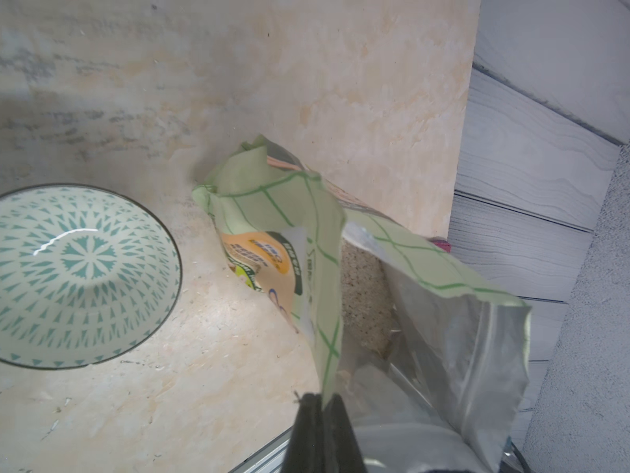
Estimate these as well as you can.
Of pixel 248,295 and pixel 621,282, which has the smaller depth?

That's pixel 248,295.

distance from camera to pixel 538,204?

I'd estimate 0.483 metres.

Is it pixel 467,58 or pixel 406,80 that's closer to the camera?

Pixel 406,80 is in front.

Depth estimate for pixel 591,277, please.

Somewhere near 0.451 metres.

